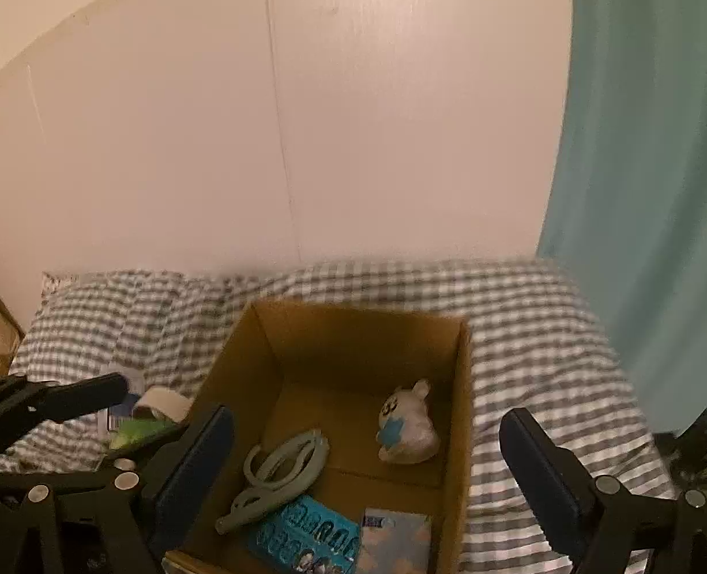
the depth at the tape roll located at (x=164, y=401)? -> ~0.287 meters
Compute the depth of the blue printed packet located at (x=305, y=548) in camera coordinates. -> ~0.212 meters
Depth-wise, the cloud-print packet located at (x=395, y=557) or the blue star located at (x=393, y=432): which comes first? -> the cloud-print packet
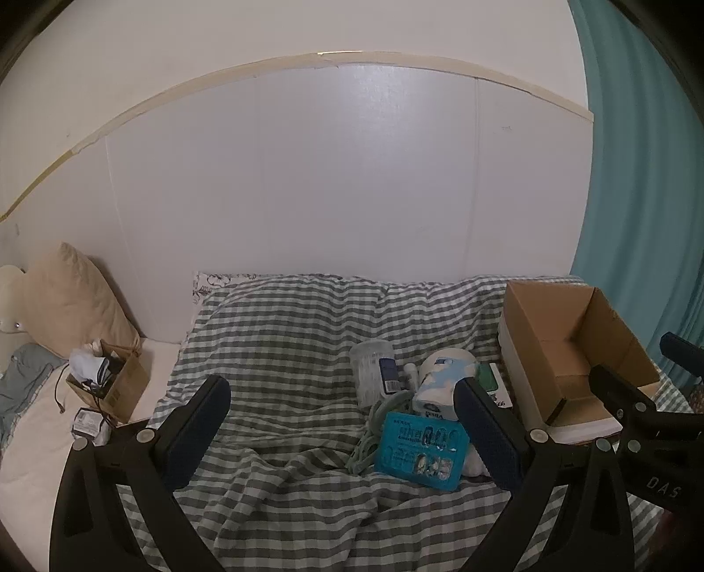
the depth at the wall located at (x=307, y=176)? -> ~0.434 meters
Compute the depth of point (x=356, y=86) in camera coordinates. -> ~0.344 meters
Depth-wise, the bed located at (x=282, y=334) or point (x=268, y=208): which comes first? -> the bed located at (x=282, y=334)
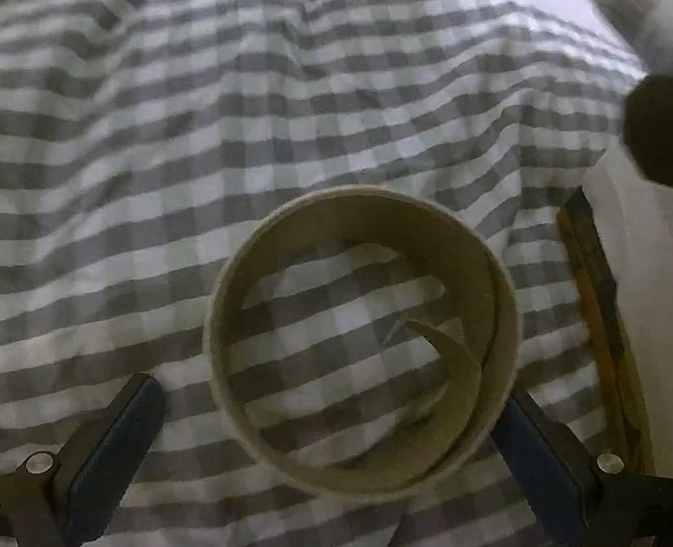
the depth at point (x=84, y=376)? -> ~0.096 meters
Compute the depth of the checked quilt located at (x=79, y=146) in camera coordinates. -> ~0.111 meters
